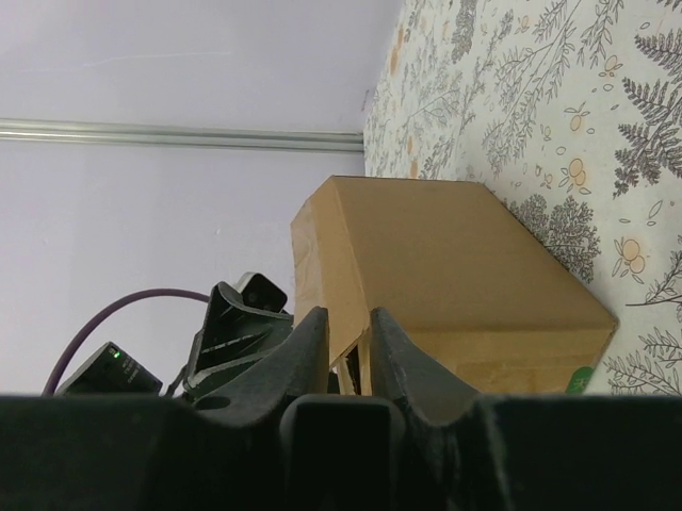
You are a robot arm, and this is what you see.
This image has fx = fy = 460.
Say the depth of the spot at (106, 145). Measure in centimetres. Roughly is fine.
Its depth is about 90 centimetres.
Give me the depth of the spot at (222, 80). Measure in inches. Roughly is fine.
Estimated at 31 inches.
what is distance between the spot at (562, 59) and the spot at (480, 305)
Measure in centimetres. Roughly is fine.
Straight line: 16 centimetres.
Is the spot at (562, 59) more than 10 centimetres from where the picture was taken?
yes
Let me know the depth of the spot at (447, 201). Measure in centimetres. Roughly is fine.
The spot at (447, 201) sits about 30 centimetres away.
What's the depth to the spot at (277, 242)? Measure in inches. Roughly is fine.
It's roughly 35 inches from the lens.
